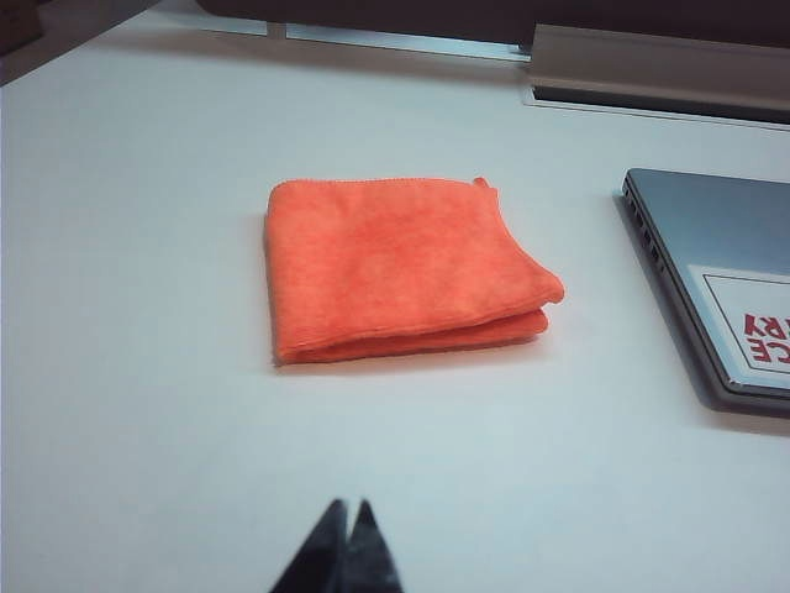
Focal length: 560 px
1. After img = np.fliplr(img), which side of the laptop is the orange rag on, right or left?
Right
2. Looking from the camera, should the label 'the laptop is on the left of the orange rag' be rejected?
Yes
